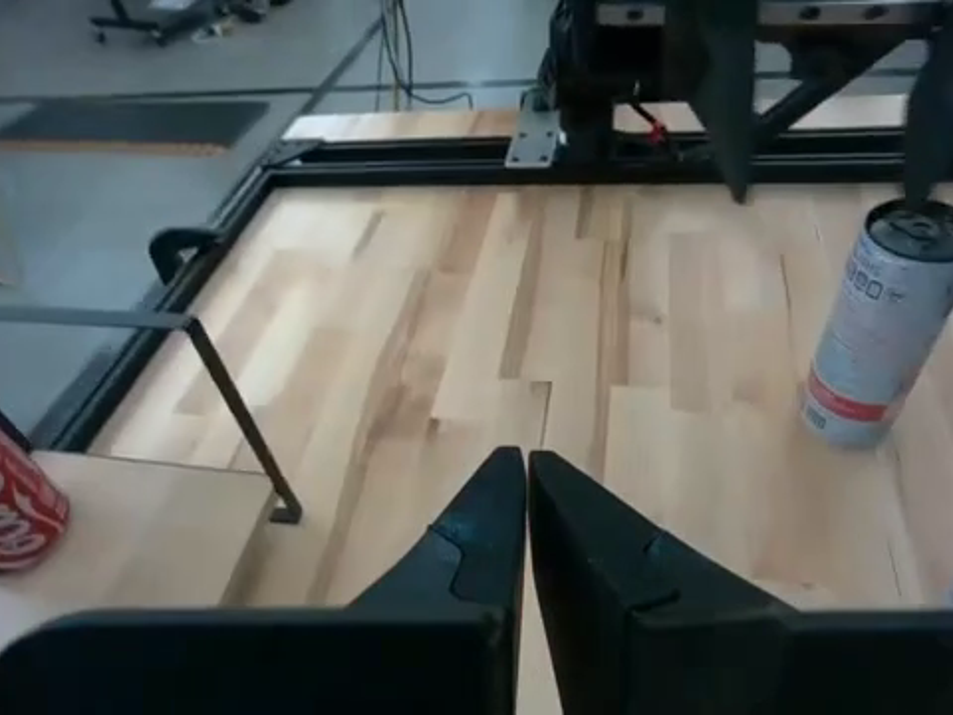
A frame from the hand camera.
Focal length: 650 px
What would a ruler say the slim silver can at <918, 251> is, lengthwise?
=> 6.2 inches
